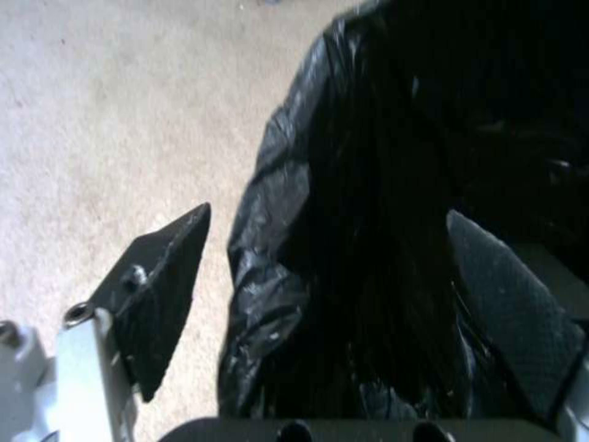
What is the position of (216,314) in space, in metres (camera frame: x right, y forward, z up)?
(-0.090, 0.346, -0.077)

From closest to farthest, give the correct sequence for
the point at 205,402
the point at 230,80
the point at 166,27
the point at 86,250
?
the point at 205,402, the point at 86,250, the point at 230,80, the point at 166,27

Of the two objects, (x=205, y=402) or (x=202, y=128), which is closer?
(x=205, y=402)

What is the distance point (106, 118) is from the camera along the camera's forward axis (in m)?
0.492

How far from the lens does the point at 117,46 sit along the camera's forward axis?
1.818 ft

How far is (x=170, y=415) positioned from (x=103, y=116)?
38.6cm

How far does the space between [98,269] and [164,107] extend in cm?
20.7

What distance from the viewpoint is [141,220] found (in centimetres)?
41.0

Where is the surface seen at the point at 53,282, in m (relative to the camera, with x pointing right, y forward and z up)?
(-0.326, 0.402, -0.058)

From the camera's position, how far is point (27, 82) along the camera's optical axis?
566mm

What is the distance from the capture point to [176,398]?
0.323 metres

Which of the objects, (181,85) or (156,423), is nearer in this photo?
(156,423)

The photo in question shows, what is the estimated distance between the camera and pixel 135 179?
0.436 metres

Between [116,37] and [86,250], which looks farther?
[116,37]

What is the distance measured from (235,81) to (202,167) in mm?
122

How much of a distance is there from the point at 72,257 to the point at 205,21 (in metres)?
0.359

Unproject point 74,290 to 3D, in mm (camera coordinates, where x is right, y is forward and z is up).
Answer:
(-289, 391, -65)

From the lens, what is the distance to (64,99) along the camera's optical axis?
531 mm

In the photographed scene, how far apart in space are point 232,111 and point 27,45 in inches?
19.91

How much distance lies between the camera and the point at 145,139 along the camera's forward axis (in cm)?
46.0

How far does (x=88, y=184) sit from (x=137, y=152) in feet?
0.272

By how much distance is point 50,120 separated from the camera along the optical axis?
1.699ft

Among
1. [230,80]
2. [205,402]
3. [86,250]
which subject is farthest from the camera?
[230,80]
